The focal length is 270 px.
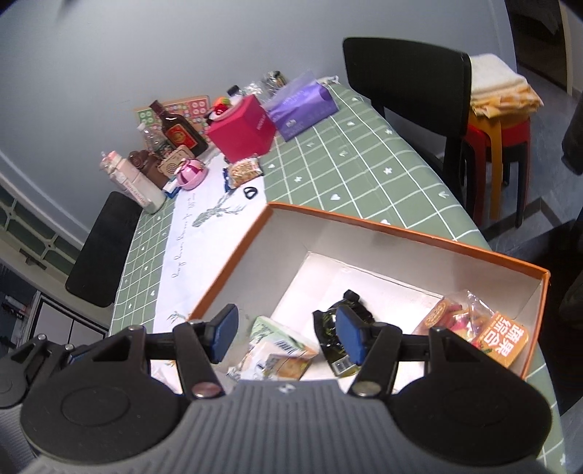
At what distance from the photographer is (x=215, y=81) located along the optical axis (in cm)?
74.5

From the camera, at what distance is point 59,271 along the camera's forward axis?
1441 mm

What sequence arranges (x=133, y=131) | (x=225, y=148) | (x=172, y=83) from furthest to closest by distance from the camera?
1. (x=133, y=131)
2. (x=172, y=83)
3. (x=225, y=148)

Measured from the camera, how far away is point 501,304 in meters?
0.184

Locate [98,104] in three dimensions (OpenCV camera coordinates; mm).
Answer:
(-660, -498, 696)

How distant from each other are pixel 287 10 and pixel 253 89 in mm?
286

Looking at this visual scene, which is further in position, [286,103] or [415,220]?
[286,103]

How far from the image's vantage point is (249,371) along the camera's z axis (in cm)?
27.9

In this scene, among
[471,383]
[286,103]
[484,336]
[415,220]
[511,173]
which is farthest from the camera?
[511,173]

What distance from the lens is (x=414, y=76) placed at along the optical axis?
42.5cm

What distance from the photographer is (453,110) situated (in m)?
0.367

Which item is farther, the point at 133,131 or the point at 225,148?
the point at 133,131

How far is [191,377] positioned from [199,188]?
719 millimetres

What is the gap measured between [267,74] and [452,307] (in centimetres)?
82.9

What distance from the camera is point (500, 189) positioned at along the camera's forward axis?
71.0 cm

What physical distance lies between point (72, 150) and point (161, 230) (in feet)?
2.007

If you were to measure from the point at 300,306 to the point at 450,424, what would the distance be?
0.320m

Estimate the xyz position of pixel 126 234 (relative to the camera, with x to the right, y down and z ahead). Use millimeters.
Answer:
(-550, -43, 826)

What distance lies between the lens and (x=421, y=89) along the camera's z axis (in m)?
0.423

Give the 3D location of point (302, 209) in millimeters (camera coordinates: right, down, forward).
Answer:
(16, -39, 286)

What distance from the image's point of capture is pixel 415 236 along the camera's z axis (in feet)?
0.666

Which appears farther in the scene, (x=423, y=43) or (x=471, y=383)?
(x=423, y=43)

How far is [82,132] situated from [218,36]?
0.614 meters
